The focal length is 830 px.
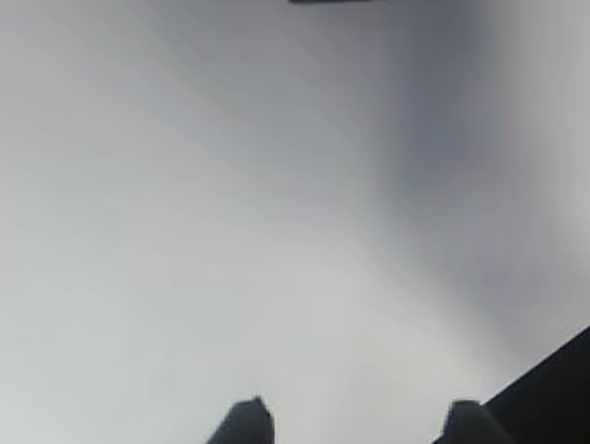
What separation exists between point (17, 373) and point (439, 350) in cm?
13.0

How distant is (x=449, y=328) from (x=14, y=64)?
15.3 centimetres

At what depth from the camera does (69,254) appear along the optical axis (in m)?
0.231

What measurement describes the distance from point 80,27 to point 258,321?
97 millimetres

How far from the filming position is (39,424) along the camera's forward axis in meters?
0.241

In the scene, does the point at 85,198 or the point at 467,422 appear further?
the point at 85,198

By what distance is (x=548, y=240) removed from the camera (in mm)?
273

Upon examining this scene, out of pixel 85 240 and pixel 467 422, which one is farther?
pixel 85 240

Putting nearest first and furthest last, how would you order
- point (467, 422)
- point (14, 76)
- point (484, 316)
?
point (467, 422) → point (14, 76) → point (484, 316)

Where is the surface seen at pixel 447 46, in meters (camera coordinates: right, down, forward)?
(0.045, -0.052, 0.245)

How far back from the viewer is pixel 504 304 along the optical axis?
0.903ft

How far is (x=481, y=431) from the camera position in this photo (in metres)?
0.104

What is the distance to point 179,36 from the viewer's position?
22.3 centimetres

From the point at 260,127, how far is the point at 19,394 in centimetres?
10.1

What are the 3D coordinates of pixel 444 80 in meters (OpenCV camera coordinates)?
(0.045, -0.042, 0.247)

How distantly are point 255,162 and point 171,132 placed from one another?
0.083 feet

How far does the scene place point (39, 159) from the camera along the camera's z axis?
0.222m

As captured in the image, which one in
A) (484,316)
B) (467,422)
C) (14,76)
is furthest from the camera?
(484,316)

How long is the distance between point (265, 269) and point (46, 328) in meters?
0.063

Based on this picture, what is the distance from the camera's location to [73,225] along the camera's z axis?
0.751ft

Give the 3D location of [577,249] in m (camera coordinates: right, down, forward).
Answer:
(0.096, 0.009, 0.277)

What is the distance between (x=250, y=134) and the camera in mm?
235

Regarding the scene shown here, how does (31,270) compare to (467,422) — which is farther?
(31,270)
